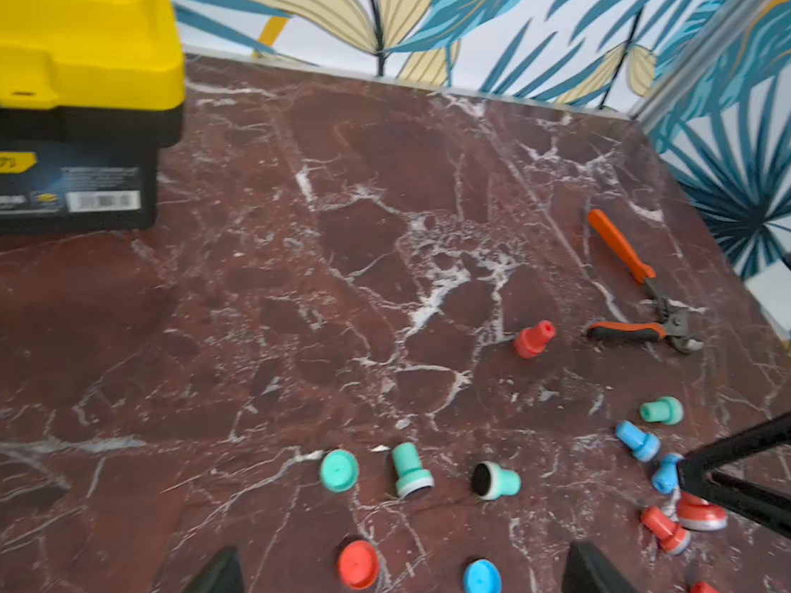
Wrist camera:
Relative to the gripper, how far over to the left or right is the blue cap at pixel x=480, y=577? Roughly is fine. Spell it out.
fifty-four millimetres right
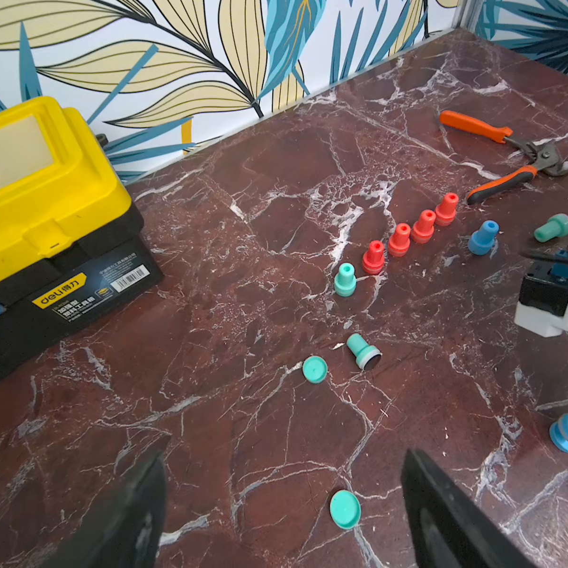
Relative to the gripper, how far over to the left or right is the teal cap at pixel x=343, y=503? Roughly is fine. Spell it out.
fifty-three millimetres right
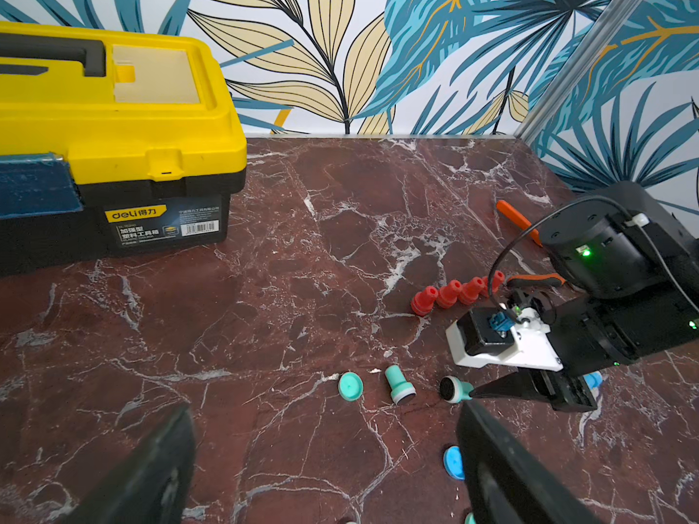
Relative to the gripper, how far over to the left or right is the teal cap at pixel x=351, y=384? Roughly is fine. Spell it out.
twenty-seven millimetres right
